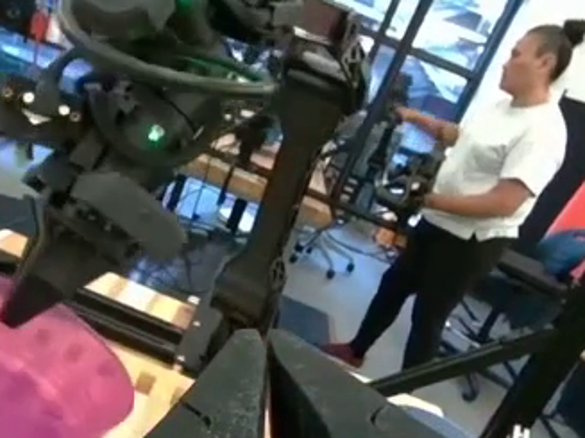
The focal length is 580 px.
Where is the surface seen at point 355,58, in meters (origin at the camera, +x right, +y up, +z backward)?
(0.057, 0.155, -0.586)

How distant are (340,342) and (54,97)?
3113 millimetres

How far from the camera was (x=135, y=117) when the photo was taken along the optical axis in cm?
29.7

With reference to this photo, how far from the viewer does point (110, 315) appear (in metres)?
0.774

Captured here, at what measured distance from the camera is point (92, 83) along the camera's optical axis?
0.290 meters

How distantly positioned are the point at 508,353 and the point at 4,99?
671mm

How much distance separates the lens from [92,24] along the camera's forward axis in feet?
0.892

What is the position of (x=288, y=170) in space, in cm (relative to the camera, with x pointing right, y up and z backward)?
(-0.7, 5.2, -64.6)

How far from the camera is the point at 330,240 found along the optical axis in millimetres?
4927

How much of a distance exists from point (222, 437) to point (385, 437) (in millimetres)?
18

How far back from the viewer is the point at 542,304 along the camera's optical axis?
3.753 m

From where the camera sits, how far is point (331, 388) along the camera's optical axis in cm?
7.8

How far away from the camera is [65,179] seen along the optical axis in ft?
0.937

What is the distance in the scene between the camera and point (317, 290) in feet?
12.789

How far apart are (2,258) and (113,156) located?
0.561 m

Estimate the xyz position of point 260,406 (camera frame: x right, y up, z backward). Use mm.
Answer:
(-4, -24, -72)

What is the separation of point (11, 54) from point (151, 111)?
4600 mm
